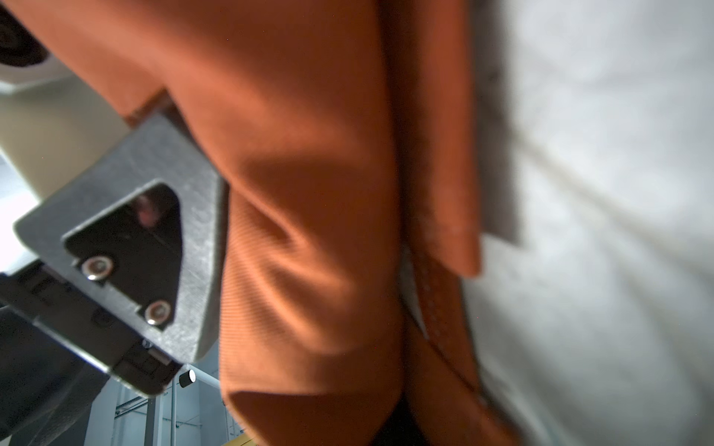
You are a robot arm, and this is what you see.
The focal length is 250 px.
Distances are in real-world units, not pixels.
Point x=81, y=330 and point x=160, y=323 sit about 3.0 cm from each other.
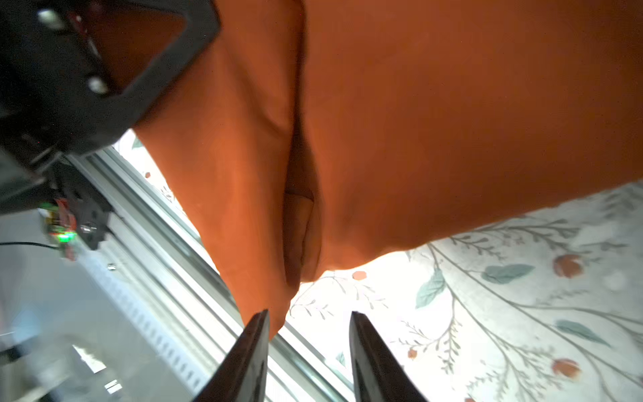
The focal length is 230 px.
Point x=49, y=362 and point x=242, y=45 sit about 65.7 cm from each other.
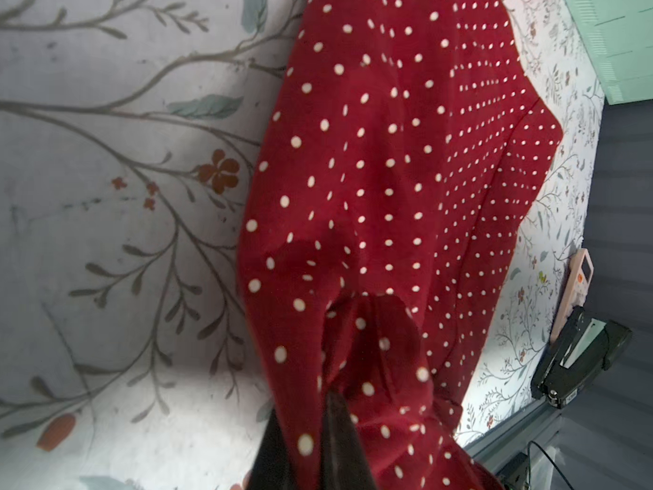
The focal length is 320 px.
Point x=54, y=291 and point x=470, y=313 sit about 25.6 cm from each other.
